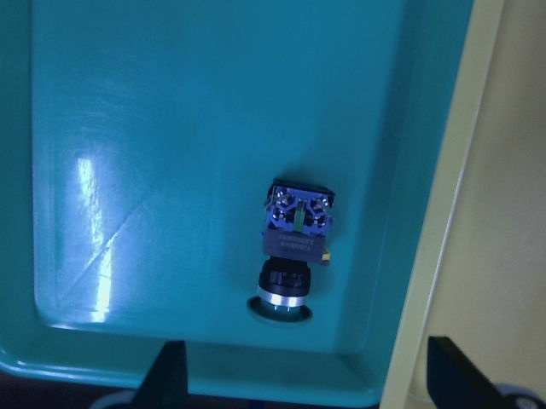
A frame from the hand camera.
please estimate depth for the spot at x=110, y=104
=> approx. 8.7 in
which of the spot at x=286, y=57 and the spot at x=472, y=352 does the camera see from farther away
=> the spot at x=472, y=352
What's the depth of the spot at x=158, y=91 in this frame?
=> approx. 8.6 in
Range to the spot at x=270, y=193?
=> approx. 8.3 in
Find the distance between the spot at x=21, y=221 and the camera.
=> approx. 9.0 in
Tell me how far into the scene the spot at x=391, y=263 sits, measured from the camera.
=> approx. 9.2 in
